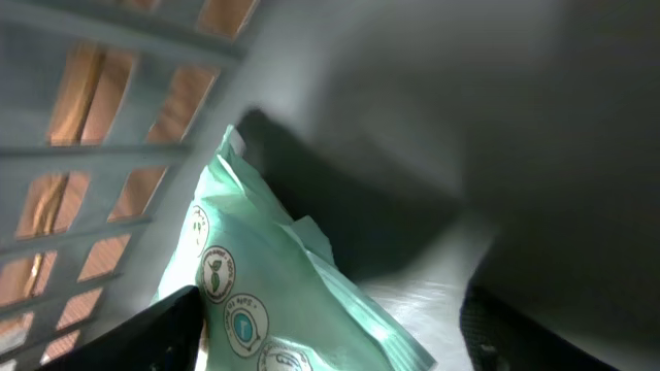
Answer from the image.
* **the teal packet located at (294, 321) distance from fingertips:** 1.8 cm
